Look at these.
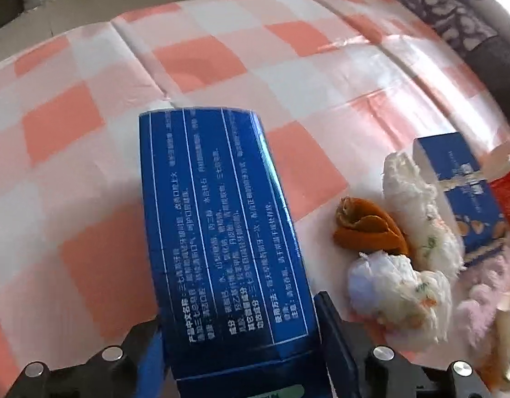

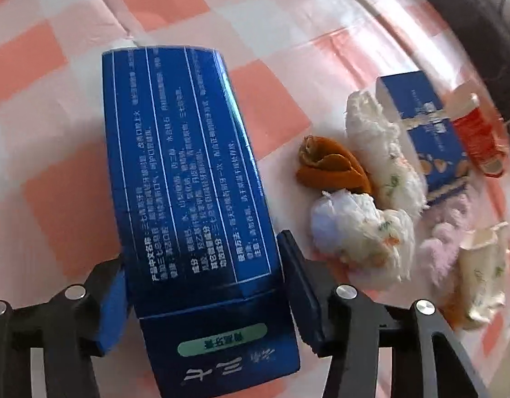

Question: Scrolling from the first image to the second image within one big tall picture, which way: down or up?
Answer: down

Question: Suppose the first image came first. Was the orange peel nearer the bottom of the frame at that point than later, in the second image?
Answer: yes

